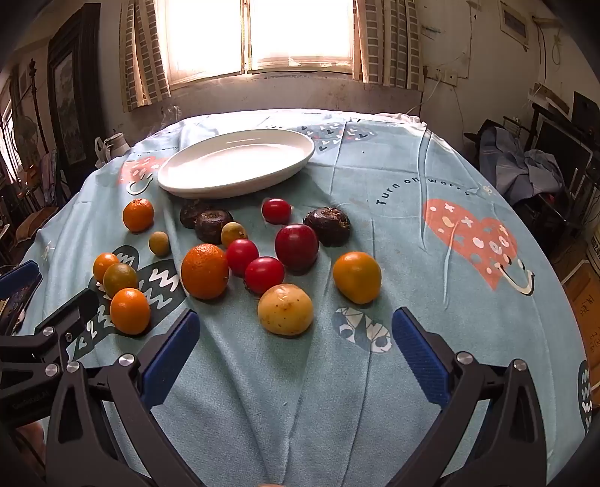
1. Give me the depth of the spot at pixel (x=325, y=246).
about 0.22 m
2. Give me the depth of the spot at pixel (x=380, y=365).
about 0.13 m
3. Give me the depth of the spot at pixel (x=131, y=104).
about 0.82 m
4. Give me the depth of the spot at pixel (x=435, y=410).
about 0.10 m
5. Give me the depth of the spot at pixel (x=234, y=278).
about 0.20 m
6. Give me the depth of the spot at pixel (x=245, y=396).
about 0.11 m
